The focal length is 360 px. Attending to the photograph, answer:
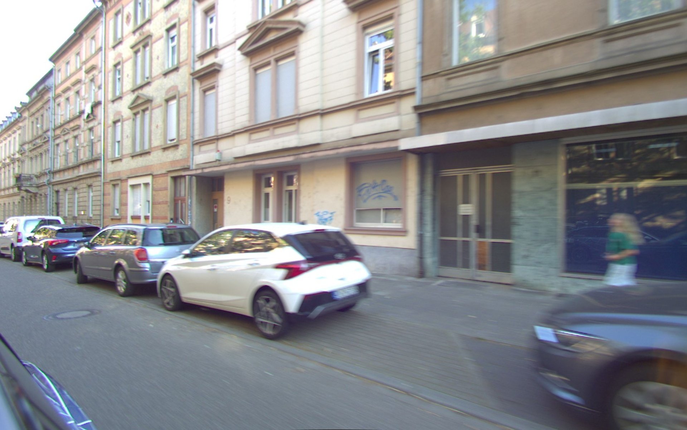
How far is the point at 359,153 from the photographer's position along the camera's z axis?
392 inches

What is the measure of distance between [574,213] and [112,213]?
23634mm

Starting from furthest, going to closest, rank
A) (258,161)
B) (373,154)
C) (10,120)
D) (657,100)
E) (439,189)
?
(10,120), (258,161), (373,154), (439,189), (657,100)

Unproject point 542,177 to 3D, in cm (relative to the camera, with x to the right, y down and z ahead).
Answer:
(411, -71, 718)

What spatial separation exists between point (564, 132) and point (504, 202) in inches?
71.7

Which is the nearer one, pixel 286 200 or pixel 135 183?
pixel 286 200

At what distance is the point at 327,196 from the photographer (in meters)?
10.8

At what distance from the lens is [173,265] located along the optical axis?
6.92m

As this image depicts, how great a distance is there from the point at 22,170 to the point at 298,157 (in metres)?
41.8

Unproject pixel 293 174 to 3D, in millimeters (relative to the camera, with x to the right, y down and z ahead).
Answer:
(-1557, -1324, 12446)

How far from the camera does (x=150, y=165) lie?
18571 millimetres

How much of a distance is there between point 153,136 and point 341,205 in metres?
13.1

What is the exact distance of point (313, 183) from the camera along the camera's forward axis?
1138cm

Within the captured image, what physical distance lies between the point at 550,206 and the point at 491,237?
1448mm

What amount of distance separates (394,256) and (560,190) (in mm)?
3932

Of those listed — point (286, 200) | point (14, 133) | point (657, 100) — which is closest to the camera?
point (657, 100)

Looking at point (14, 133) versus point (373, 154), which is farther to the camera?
point (14, 133)

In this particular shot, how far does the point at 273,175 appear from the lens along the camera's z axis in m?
12.6

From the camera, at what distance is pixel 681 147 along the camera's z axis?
921cm

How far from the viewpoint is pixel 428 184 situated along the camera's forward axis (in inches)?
344

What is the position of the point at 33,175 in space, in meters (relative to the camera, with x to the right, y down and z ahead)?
(-29.75, -3.61, 34.80)

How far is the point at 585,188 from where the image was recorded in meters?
7.23

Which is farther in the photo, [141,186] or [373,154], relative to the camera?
[141,186]
